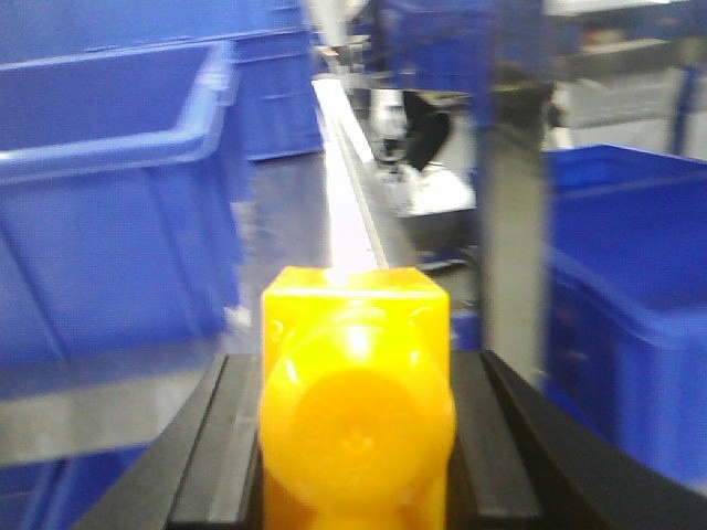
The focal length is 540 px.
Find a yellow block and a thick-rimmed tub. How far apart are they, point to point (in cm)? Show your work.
Yellow block: at (356, 387), depth ≈ 7.8 cm
Thick-rimmed tub: at (112, 199), depth ≈ 37.0 cm
Offset in the image plane ≈ 17.1 cm
Depth offset = 37.0 - 7.8 = 29.2 cm
Straight-line distance = √(offset in the image plane² + depth offset²) = √(17.1² + 29.2²) = 33.8 cm
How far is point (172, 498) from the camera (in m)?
0.073
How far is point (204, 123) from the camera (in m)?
0.372
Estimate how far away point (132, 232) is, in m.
0.384
